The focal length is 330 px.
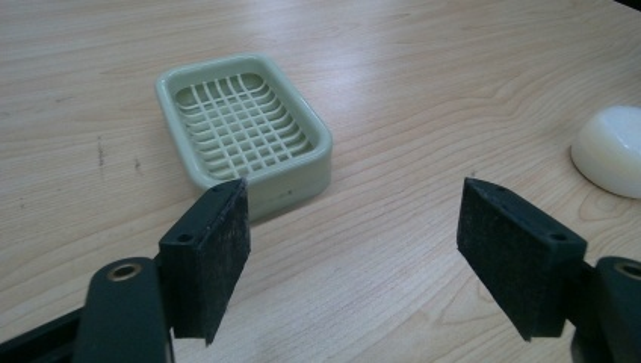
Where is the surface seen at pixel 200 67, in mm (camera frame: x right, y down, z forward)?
(-86, -82, 234)

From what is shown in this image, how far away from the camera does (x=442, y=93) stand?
0.289 metres

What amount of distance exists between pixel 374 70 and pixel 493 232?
0.250m

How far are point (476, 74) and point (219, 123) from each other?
243 millimetres

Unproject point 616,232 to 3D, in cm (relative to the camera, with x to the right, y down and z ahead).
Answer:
(18.6, 3.2, 20.5)

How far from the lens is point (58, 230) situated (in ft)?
0.592

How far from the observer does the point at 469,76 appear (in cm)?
30.9

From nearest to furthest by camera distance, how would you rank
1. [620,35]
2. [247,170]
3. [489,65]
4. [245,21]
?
[247,170]
[489,65]
[245,21]
[620,35]

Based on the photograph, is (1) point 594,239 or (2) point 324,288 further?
(1) point 594,239

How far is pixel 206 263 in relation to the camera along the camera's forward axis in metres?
0.071

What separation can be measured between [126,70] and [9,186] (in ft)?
0.424

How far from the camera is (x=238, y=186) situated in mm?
95

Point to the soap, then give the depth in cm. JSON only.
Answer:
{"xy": [610, 152], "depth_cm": 21.3}

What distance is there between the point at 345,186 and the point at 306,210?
0.105 ft

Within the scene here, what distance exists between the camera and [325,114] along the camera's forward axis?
0.259m

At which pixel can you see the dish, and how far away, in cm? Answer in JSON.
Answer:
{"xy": [245, 126], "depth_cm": 22.4}

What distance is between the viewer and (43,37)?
301mm

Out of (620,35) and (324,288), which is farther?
(620,35)

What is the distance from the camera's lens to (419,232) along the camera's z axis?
19.6cm
